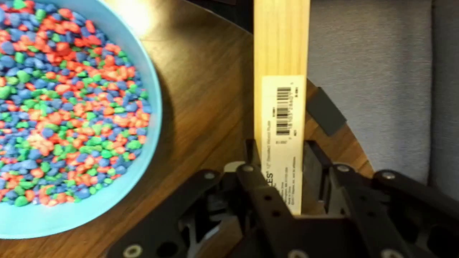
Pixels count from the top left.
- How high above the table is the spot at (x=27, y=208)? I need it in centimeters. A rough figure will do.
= 5
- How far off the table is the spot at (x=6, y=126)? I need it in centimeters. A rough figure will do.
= 3
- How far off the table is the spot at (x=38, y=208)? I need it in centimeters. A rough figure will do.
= 5
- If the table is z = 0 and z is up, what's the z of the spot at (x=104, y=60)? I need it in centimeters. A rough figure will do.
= 3
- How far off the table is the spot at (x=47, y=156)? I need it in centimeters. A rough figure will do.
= 3
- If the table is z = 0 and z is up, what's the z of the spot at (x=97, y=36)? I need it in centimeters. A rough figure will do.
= 4
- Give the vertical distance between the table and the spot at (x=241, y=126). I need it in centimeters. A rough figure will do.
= 0
